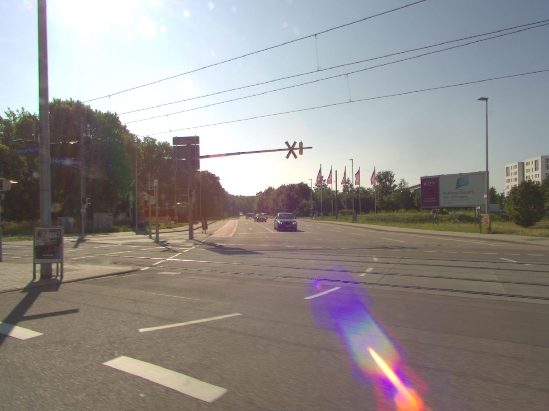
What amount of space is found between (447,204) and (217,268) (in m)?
40.9

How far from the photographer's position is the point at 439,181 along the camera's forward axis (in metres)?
44.1

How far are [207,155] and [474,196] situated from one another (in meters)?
34.7

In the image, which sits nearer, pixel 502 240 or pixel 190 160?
pixel 502 240

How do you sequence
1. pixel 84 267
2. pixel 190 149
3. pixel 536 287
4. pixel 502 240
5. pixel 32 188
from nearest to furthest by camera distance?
pixel 536 287 < pixel 84 267 < pixel 502 240 < pixel 190 149 < pixel 32 188

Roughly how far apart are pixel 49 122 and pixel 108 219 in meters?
27.8

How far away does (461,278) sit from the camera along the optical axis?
8375 millimetres

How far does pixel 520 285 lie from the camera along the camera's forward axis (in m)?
7.51

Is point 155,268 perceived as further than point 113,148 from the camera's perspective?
No

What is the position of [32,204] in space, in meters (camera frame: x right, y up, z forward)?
(-39.64, 0.15, 55.13)

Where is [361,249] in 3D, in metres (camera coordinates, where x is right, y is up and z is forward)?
(3.85, -1.90, 14.93)

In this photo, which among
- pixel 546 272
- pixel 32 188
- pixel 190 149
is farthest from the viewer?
pixel 32 188

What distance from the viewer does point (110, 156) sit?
50749 mm

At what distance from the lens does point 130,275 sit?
931 centimetres

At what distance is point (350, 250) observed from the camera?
14.7 metres

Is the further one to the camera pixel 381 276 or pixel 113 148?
pixel 113 148

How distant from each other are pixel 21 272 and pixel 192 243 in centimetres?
986

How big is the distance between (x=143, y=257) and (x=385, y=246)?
35.6 feet

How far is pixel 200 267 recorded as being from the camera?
10.6 meters

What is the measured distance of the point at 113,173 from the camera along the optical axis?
49946 millimetres

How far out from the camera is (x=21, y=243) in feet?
68.1

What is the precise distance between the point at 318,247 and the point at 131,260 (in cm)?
829

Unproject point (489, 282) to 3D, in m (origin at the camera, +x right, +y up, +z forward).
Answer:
(5.08, -1.75, 7.92)
